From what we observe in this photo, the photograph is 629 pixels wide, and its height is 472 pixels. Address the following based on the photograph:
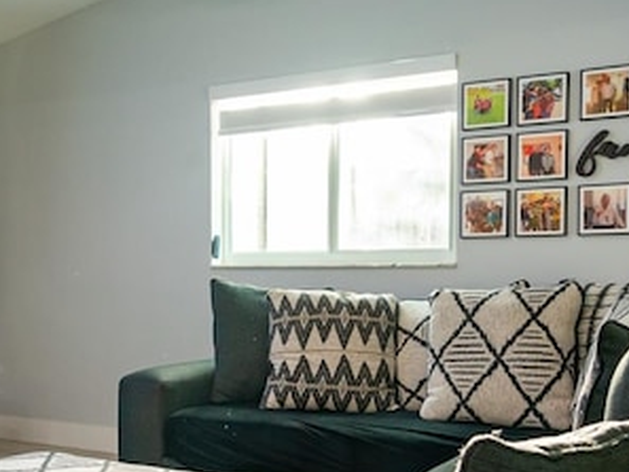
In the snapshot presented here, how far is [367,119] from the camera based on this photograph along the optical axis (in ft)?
14.9

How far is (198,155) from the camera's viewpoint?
15.8ft

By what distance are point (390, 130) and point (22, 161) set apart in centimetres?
227

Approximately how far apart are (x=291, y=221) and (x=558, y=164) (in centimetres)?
137

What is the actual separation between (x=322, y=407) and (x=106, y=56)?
8.52ft

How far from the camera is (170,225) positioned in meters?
4.86

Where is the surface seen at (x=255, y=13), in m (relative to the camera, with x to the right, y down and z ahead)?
(-0.31, -1.13, 4.72)

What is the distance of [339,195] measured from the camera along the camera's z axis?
4662 millimetres

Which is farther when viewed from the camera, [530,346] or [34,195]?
[34,195]

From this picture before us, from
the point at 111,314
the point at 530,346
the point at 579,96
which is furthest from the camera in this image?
the point at 111,314

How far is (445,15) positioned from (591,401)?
281 centimetres

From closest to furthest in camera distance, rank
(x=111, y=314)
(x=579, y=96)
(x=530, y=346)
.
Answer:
(x=530, y=346) → (x=579, y=96) → (x=111, y=314)

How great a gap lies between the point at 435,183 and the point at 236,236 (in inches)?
43.4

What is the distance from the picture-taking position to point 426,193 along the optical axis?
14.6ft

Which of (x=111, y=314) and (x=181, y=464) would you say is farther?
(x=111, y=314)

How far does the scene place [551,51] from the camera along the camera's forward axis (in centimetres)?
409

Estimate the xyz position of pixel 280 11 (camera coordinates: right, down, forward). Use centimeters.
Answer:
(-18, -112, 465)

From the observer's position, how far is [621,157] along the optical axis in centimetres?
396

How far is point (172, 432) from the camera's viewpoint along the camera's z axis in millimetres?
3469

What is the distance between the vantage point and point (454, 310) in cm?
351

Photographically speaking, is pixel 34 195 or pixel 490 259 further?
pixel 34 195

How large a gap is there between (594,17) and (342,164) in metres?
1.31

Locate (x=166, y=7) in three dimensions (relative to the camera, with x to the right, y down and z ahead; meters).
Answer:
(-0.81, -1.24, 4.95)
